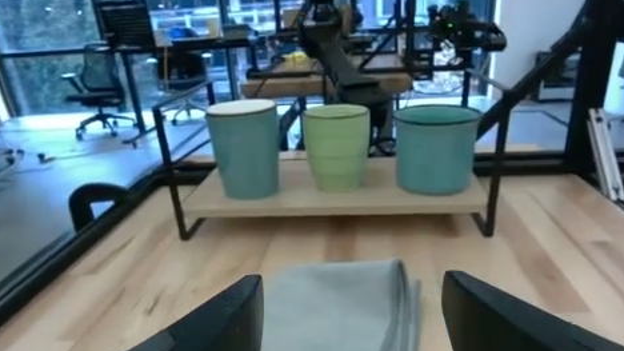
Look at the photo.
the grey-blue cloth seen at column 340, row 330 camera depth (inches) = 14.8
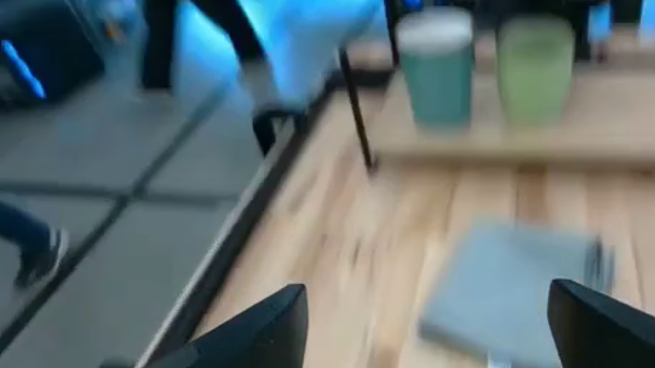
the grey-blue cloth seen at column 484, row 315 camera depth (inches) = 17.4
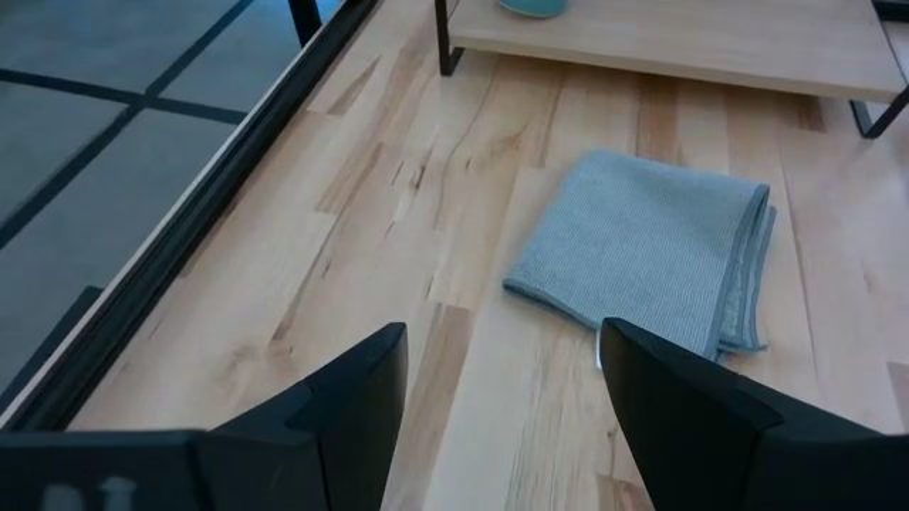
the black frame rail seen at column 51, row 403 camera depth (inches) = 11.0
